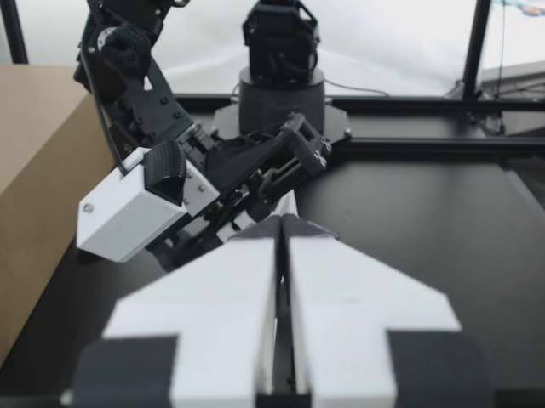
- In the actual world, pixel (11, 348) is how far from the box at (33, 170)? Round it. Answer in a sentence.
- They're about 16 centimeters apart.
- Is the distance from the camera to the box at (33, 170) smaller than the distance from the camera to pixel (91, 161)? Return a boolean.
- true
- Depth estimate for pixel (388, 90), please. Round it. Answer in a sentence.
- It's 96 centimeters away.
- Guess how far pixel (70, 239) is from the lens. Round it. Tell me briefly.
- 58 centimeters from the camera.
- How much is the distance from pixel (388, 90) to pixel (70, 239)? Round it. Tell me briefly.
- Somewhere around 61 centimeters.
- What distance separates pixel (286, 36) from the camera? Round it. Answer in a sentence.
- I'd say 66 centimeters.
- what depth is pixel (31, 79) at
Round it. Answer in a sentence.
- Pixel (31, 79) sits about 65 centimeters away.
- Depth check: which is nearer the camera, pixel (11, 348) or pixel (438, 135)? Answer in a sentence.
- Pixel (11, 348) is closest.
